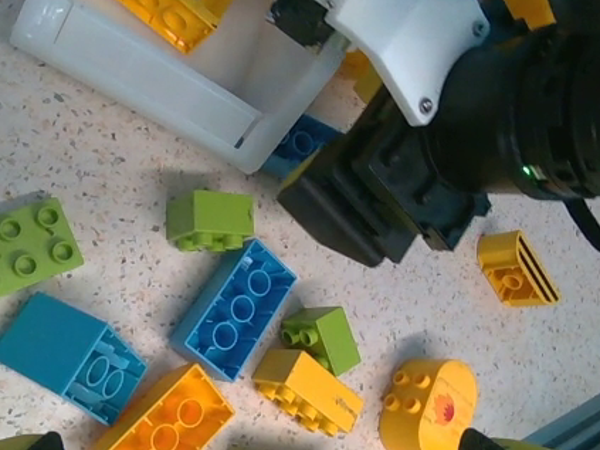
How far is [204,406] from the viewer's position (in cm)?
24.9

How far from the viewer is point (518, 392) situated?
0.410 metres

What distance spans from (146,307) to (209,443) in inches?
2.91

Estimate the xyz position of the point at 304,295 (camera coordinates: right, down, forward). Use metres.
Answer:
(0.002, 0.040, 0.311)

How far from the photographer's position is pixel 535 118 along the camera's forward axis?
181mm

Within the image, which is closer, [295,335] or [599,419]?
[295,335]

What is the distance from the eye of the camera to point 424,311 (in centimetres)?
36.6

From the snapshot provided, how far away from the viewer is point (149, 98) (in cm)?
24.4

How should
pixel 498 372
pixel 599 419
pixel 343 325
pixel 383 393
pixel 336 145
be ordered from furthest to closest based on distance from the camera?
pixel 599 419 > pixel 498 372 > pixel 383 393 > pixel 343 325 > pixel 336 145

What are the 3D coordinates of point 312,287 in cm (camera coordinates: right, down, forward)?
(0.7, 3.6, 31.6)

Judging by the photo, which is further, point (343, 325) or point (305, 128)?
point (305, 128)

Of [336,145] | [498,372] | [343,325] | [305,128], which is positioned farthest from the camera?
[498,372]

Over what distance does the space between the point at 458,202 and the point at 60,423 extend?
19.2cm

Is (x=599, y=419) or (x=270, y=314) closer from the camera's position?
(x=270, y=314)

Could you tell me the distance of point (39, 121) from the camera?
0.791 ft

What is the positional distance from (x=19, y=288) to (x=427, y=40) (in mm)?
184

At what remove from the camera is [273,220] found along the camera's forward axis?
30.7 centimetres

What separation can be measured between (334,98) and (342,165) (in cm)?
14.1

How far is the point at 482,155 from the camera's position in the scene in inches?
7.92

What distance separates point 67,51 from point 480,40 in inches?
6.45

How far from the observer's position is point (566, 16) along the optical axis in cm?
15.1

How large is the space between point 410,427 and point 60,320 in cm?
20.0

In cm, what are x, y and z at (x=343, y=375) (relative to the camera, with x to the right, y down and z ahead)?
(2.5, 8.7, 31.8)
